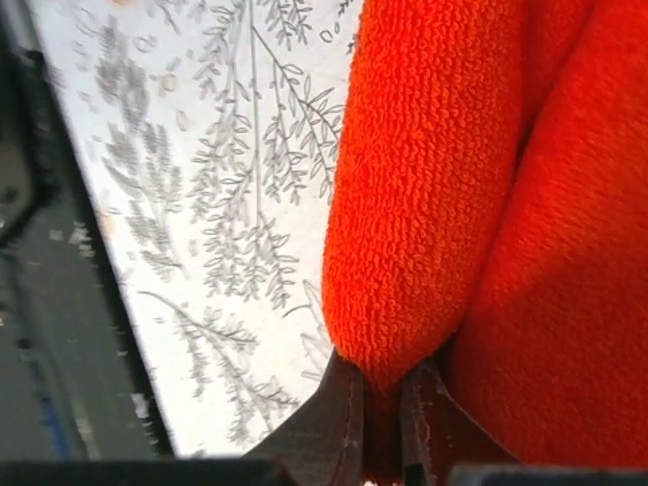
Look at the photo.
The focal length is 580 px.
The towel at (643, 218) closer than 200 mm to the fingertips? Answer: Yes
